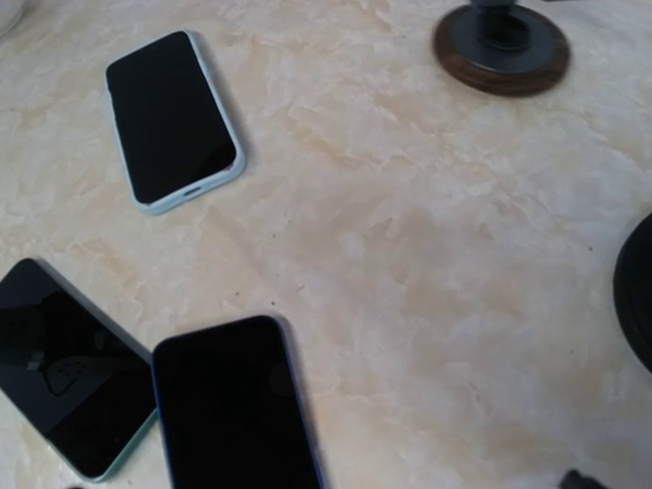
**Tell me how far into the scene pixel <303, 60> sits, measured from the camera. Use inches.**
14.0 in

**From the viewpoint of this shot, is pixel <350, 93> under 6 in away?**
No

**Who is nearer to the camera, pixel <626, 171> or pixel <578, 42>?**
Pixel <626, 171>

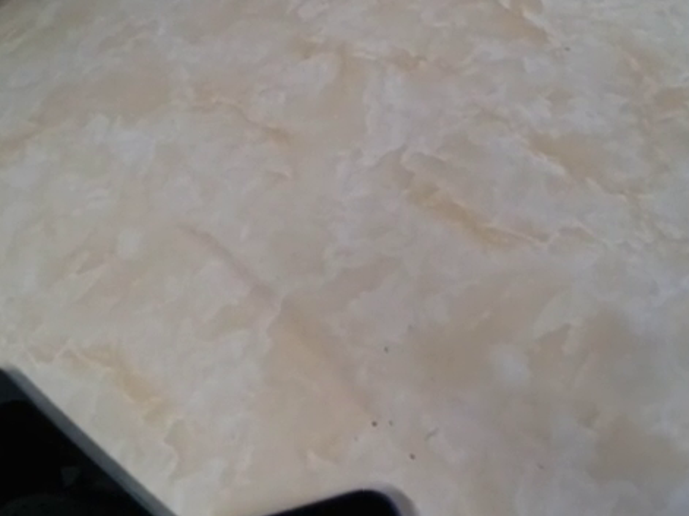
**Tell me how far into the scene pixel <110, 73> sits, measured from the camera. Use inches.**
15.6 in

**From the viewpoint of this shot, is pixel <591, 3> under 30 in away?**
Yes

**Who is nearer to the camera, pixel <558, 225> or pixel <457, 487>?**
Pixel <457, 487>

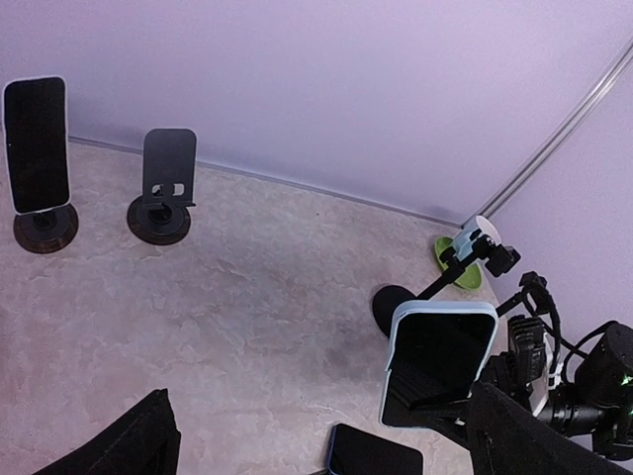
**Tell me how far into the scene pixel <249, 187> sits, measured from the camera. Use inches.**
23.6 in

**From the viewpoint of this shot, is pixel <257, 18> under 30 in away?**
Yes

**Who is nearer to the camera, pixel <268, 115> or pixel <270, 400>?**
Pixel <270, 400>

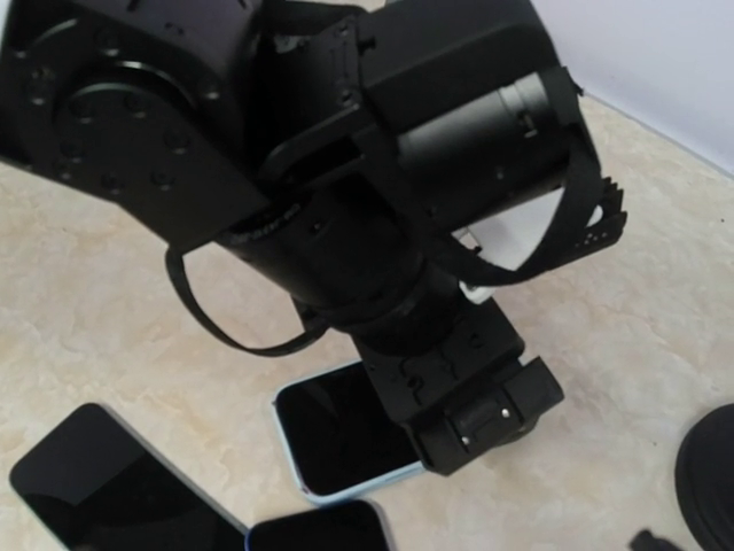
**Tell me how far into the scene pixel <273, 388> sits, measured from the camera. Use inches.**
13.6 in

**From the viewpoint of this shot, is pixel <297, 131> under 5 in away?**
No

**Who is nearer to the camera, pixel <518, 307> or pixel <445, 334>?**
Pixel <445, 334>

